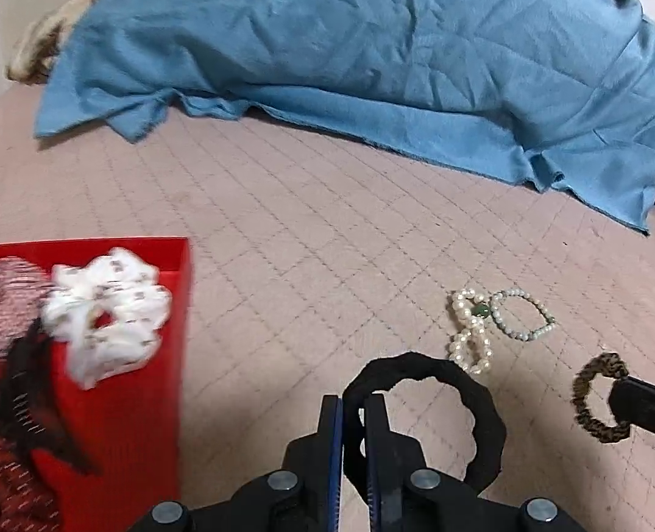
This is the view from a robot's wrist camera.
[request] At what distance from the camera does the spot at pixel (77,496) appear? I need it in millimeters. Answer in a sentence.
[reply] Relative to the camera, the spot at pixel (77,496) sits at a depth of 141 millimeters.
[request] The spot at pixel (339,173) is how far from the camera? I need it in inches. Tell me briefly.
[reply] The spot at pixel (339,173) sits 15.0 inches from the camera.
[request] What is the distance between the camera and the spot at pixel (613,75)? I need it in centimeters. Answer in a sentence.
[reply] The range from the camera to the spot at pixel (613,75) is 37.6 centimeters.
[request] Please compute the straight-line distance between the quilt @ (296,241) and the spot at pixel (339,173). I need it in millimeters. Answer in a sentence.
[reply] The real-world distance between the quilt @ (296,241) and the spot at pixel (339,173) is approximately 114 millimeters.
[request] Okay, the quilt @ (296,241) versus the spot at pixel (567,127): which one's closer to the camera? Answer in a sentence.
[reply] Of the spot at pixel (567,127) and the quilt @ (296,241), the one nearer the lens is the quilt @ (296,241).
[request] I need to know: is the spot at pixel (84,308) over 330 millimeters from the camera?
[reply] no
